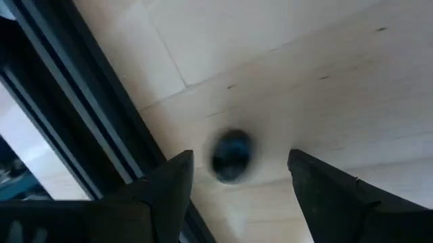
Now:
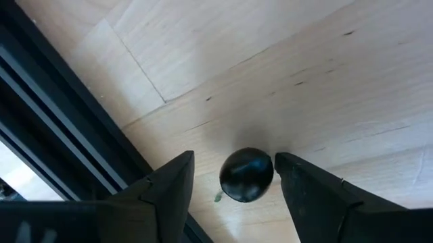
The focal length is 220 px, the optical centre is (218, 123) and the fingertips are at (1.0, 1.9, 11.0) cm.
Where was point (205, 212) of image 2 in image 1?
[209, 205]
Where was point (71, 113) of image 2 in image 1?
[95, 89]
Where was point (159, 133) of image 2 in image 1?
[175, 118]
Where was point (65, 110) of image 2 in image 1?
[89, 85]
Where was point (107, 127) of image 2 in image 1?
[126, 108]
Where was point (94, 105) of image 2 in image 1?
[117, 85]
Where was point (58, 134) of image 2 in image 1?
[80, 111]
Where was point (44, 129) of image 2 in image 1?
[66, 105]
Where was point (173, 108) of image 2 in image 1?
[193, 93]
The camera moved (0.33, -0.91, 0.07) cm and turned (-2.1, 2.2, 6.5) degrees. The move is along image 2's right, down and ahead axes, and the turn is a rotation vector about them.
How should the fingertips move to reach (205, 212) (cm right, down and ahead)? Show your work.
In image 1: (209, 205)
Lens distortion: small
With the camera's turn undone = (209, 205) rotated by (2.1, -2.2, -6.5) degrees = (210, 197)
Parallax in y = 197 - 212 = -15 px
Pixels from centre = 197 - 123 = 74 px
Depth = (focal length · move down - pixels from centre · move ahead) / parallax = (220 · (-0.91) - 74 · 0.07) / (-15) = (-200.2 - 5.18) / (-15) = -205.38 / (-15) = 13.7 cm
Right of the camera = (x - centre x) · depth / focal length = (205 - 218) · 13.7 / 220 = -0.8 cm
Down from the camera = (y - centre y) · depth / focal length = (212 - 123) · 13.7 / 220 = 5.5 cm
From the fingertips = (right, down, depth) - fingertips = (-0.8, 5.5, 13.7) - (1.0, 1.9, 11.0) = (-1.8, 3.6, 2.7) cm
Between the fingers? no
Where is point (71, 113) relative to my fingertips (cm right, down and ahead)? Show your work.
In image 1: (95, 89)
Lens distortion: small
With the camera's turn undone = (95, 89) rotated by (2.1, -2.2, -6.5) degrees = (79, 95)
Parallax in y = 95 - 113 = -18 px
Pixels from centre = 95 - 123 = -28 px
Depth = (focal length · move down - pixels from centre · move ahead) / parallax = (220 · (-0.91) - (-28) · 0.07) / (-18) = (-200.2 - (-1.96)) / (-18) = -198.24 / (-18) = 11.0 cm
Right of the camera ≈ -7.5 cm
Down from the camera ≈ -0.5 cm
From the fingertips = (right, down, depth) - fingertips = (-7.5, -0.5, 11.0) - (1.0, 1.9, 11.0) = (-8.5, -2.4, 0.0) cm
Between the fingers? no
